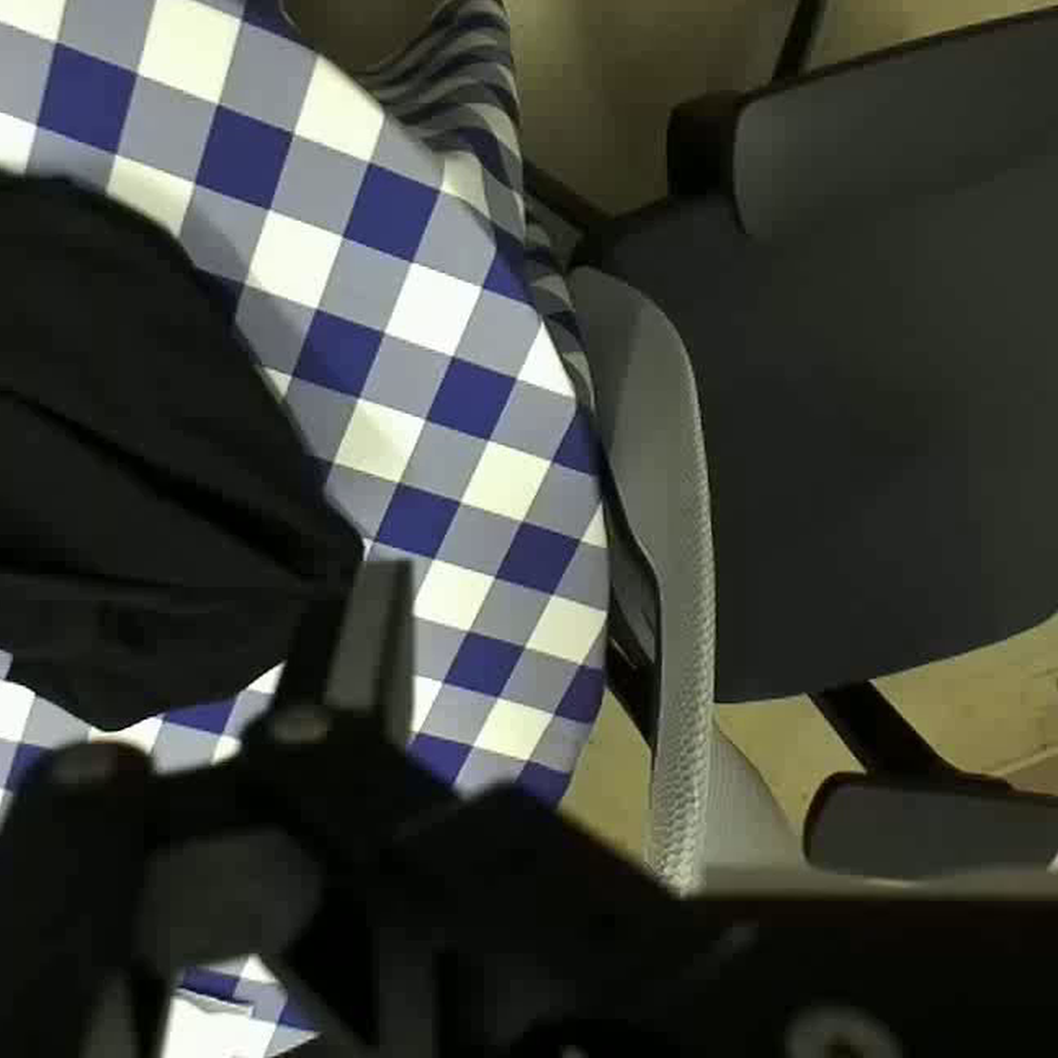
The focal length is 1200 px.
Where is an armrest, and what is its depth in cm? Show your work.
Pixel: (913, 120)
Edges: (869, 55), (908, 195)
Span in the image = √((908 - 869)² + (195 - 55)²) = 145 px
Physical span ≈ 10.2 cm
Depth = focal length · physical span / span in the image = 1200 · 10.2 / 145 = 84.4 cm
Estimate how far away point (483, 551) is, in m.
0.731
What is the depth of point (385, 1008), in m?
0.103
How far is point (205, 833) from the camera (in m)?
0.109
